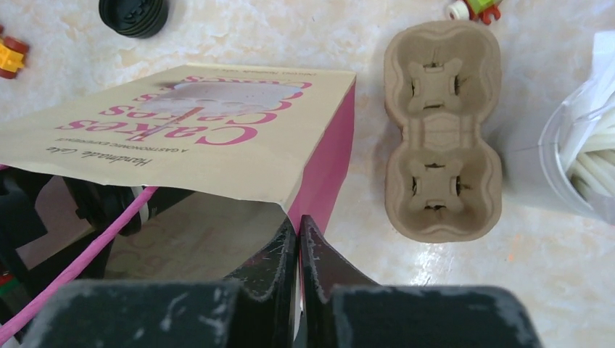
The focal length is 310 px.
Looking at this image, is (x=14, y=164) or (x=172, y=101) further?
(x=172, y=101)

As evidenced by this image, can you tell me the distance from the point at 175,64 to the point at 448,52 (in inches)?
14.11

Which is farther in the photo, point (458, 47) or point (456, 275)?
point (456, 275)

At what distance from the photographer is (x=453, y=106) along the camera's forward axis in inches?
13.22

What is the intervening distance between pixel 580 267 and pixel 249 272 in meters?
0.42

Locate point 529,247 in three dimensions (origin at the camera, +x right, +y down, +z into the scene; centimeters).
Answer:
(25.1, 8.1, 35.1)

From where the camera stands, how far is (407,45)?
315 mm

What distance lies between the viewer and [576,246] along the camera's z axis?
1.120 ft

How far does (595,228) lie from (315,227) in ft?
1.25

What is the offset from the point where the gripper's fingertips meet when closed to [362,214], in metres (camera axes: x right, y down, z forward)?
(0.072, 0.027, 0.242)

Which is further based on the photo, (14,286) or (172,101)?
(172,101)

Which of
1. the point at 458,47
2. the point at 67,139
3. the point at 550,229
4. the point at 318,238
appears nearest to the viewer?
the point at 318,238

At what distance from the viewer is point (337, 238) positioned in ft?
1.30

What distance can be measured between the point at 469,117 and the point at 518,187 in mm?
80

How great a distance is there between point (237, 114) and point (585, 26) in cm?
39.4

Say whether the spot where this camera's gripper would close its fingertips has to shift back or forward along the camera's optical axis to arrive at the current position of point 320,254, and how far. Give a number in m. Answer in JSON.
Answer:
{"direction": "back", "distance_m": 0.055}

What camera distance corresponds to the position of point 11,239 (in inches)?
4.73

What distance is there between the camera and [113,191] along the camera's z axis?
216 mm

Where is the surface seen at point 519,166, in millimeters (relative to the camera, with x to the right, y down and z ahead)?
(184, -8, 269)

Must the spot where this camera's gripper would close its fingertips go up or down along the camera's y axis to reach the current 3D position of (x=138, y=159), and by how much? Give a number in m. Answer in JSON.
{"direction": "up", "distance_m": 0.028}

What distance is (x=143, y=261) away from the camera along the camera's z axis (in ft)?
0.84

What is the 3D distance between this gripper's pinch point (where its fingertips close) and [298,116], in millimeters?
82

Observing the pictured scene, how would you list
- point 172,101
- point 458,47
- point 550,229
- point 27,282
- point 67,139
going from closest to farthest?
point 27,282, point 67,139, point 172,101, point 458,47, point 550,229

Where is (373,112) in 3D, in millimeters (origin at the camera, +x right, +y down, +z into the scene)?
(81, -79, 388)

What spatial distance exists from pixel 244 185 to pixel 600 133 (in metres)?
0.28

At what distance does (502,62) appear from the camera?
1.171 ft

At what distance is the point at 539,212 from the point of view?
0.35 metres
